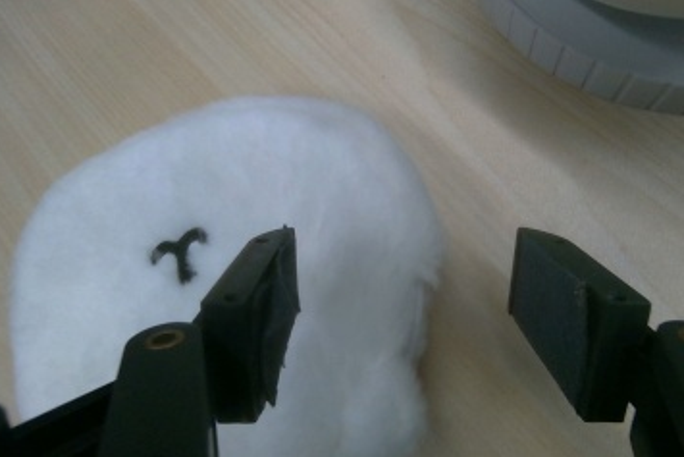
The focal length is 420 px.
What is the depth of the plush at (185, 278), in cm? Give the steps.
True span ≈ 14.6 cm
Opposite edges: (12, 278), (438, 278)
Span in the image = 438 - 12 = 426 px
Depth = focal length * true span / span in the image = 420 * 14.6 / 426 = 14.4 cm
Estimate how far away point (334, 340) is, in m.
0.120
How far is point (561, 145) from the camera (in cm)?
13.9
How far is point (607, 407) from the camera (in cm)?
7.1
